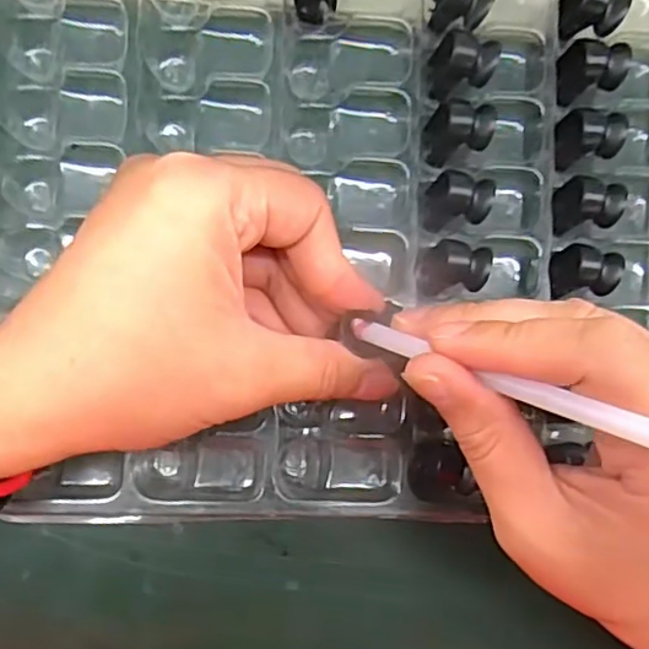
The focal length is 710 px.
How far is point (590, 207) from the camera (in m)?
0.255
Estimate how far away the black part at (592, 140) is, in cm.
26.1
